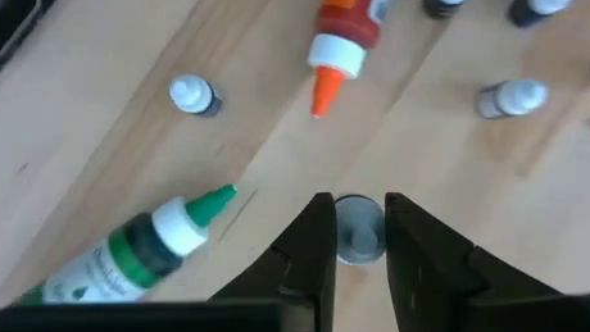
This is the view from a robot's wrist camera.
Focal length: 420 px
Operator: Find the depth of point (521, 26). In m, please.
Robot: approx. 0.226 m
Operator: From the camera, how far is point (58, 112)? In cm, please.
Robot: approx. 23.6 cm
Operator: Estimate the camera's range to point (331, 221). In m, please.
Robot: approx. 0.087 m
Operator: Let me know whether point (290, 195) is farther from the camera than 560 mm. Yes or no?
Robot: no
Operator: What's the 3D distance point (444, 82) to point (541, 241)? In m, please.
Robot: approx. 0.106 m
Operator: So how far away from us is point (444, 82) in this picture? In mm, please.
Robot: approx. 230 mm
